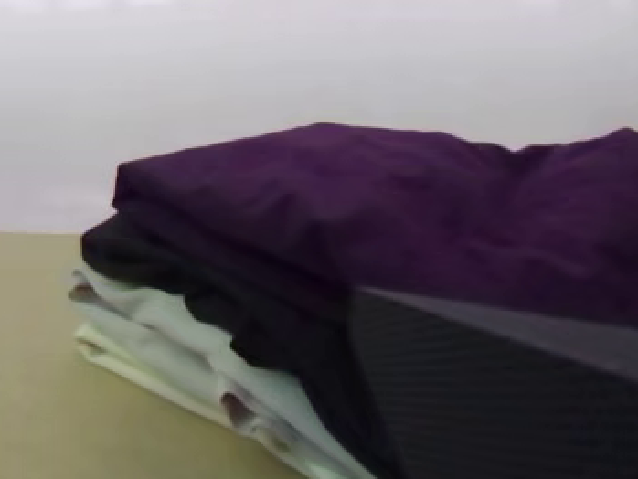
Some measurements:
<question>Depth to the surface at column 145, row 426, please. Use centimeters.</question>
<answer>30.7</answer>
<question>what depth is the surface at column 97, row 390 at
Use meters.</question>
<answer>0.332</answer>
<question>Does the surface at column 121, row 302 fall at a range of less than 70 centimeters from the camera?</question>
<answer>yes</answer>
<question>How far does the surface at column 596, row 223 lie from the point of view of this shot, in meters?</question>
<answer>0.224</answer>
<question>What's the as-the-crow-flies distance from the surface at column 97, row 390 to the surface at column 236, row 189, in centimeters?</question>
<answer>14.4</answer>
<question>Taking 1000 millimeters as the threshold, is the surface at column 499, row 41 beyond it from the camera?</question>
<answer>no</answer>
